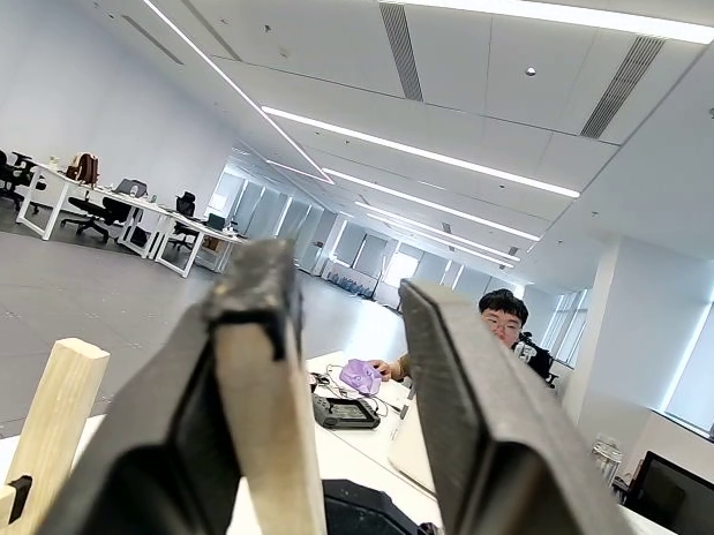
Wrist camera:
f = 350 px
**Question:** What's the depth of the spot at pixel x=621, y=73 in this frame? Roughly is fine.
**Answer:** 195 cm.

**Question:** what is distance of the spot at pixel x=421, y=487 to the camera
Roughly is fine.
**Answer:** 65 cm.

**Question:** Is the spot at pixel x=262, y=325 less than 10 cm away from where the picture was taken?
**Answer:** Yes.

